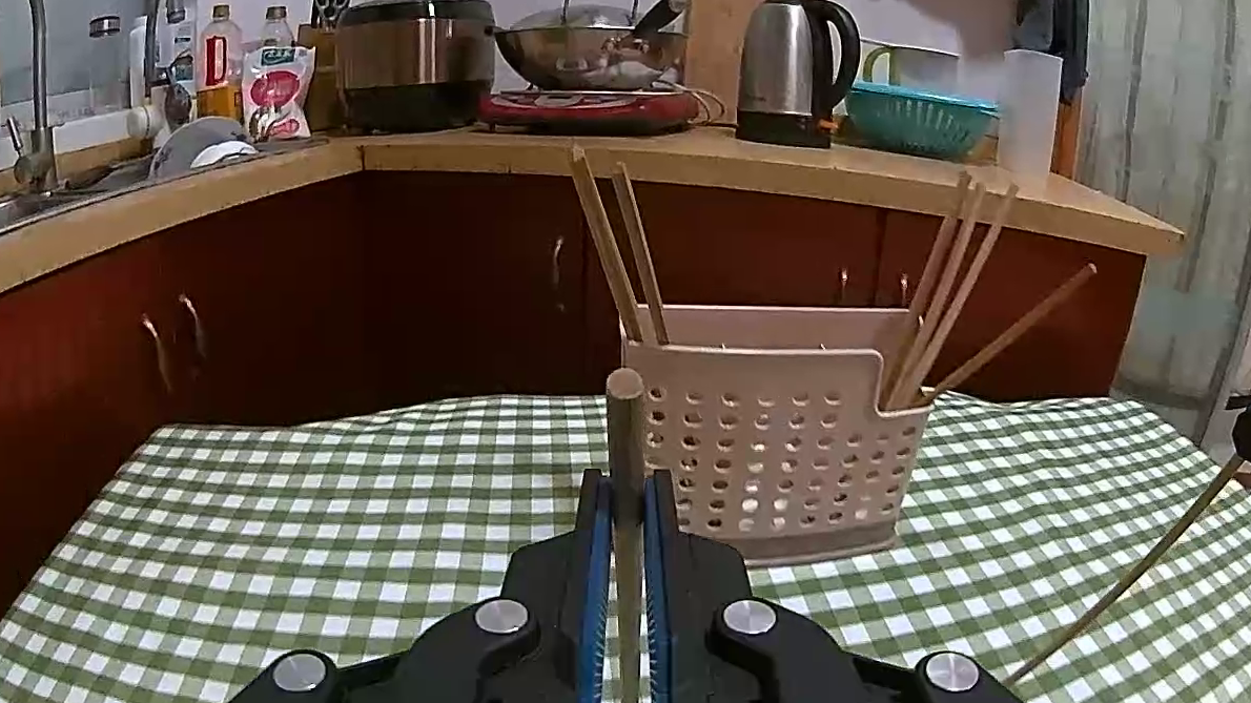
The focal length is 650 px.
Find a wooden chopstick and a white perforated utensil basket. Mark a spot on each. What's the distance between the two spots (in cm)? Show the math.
Wooden chopstick: at (1027, 665), depth ≈ 27.7 cm
White perforated utensil basket: at (782, 457), depth ≈ 35.0 cm
Difference across the image ≈ 18.1 cm
Depth difference = 35.0 − 27.7 = 7.3 cm
Distance = √(difference across the image² + depth difference²) = √(18.1² + 7.3²) = 19.5 cm
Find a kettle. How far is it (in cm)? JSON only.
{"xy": [787, 87], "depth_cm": 88.6}
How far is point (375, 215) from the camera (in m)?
0.914
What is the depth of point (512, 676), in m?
0.069
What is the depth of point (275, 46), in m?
1.004
